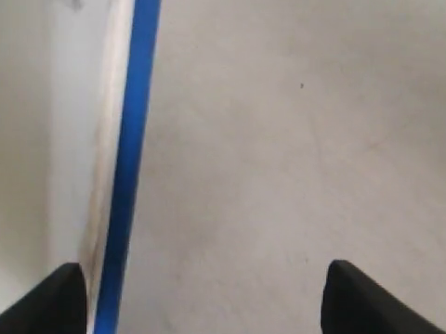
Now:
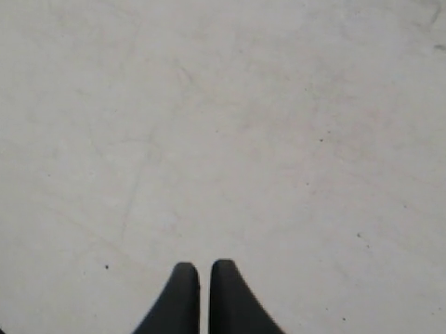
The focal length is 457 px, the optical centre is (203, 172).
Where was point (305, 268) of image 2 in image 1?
out of view
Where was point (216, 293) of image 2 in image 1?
on the gripper
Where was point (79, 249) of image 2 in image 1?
out of view
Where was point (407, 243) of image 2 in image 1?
out of view
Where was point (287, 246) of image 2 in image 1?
out of view
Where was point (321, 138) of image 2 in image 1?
out of view
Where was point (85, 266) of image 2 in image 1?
out of view
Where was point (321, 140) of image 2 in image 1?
out of view
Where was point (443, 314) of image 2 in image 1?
out of view
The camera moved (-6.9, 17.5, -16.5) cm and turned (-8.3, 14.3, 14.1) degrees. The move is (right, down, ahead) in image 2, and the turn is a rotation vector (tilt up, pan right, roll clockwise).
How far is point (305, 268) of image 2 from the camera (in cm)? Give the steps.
Match in image 1: out of view, so can't triangulate
Depth by eye ≈ 28.2 cm
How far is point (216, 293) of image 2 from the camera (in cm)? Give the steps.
Match in image 1: it moves with the camera, so can't triangulate
Depth by eye ≈ 10.0 cm
